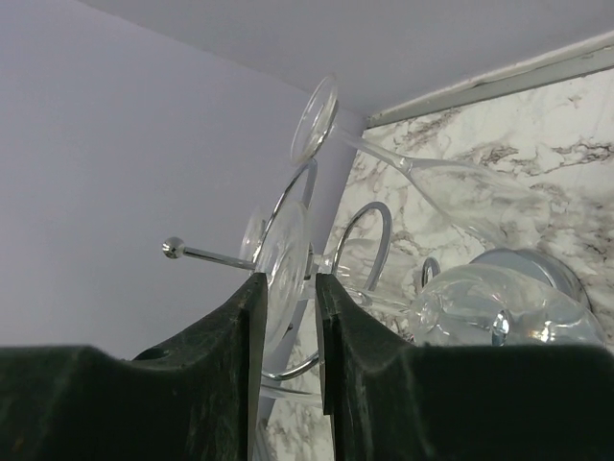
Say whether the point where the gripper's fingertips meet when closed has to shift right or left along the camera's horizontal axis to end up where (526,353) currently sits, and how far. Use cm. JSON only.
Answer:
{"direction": "right", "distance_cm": 2.7}

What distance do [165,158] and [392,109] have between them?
45.3 centimetres

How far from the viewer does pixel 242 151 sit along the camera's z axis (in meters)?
0.784

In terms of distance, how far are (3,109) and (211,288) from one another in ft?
1.622

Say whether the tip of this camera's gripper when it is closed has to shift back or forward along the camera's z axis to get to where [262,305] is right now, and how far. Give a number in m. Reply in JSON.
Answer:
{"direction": "back", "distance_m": 0.027}

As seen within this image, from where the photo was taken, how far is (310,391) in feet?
2.271

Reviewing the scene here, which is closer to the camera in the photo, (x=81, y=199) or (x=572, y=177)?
(x=572, y=177)

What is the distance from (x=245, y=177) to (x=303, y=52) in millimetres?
282

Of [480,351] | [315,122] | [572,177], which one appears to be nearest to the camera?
[480,351]

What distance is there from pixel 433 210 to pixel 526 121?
0.153 metres

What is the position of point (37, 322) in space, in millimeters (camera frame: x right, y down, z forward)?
(-523, 173, 720)

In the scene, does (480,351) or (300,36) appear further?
(300,36)

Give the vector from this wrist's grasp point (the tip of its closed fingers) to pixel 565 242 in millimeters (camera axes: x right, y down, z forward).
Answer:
(229, -9, 174)

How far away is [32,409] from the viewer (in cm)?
3.1

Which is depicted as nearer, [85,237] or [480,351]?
[480,351]

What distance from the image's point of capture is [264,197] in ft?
2.655

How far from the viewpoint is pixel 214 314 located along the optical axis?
99mm

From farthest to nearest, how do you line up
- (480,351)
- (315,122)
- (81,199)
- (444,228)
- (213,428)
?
(81,199), (444,228), (315,122), (213,428), (480,351)

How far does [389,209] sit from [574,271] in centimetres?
32.2

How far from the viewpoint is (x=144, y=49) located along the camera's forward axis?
710 millimetres

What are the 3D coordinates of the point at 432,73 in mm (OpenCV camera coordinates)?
(178, -228, 540)

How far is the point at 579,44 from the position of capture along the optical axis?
36.8cm

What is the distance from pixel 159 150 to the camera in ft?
2.428

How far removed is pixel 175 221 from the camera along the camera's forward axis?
0.765 m

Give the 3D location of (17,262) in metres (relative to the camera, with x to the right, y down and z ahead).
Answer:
(-0.544, 0.057, 0.697)

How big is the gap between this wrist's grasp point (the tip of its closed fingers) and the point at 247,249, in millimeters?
214

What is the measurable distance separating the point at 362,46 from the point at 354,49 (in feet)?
0.065
